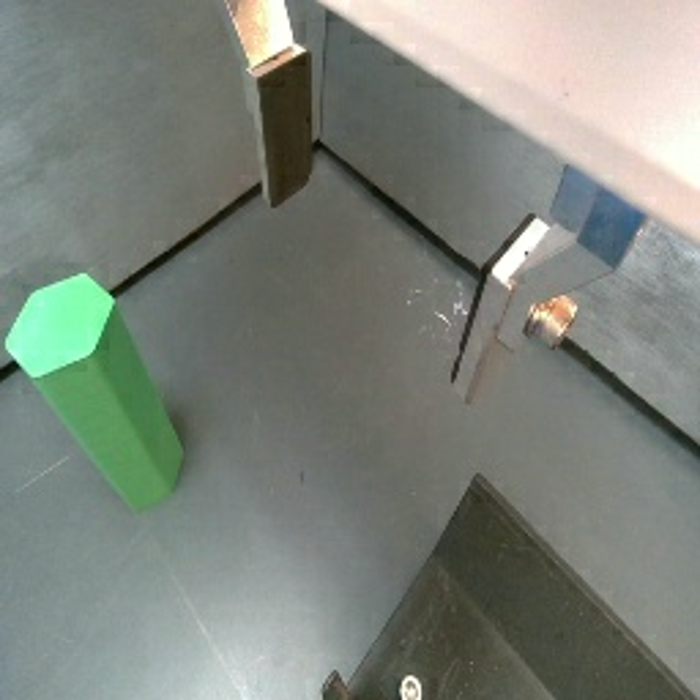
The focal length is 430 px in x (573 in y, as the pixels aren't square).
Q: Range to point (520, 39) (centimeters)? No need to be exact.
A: about 7 centimeters
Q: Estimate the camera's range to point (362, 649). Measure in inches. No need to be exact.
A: about 8 inches
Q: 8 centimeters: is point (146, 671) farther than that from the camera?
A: yep
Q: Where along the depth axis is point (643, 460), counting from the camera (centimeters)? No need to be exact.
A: about 25 centimeters
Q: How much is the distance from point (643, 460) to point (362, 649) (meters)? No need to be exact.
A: about 0.19 meters
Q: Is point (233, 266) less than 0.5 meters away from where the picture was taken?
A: yep
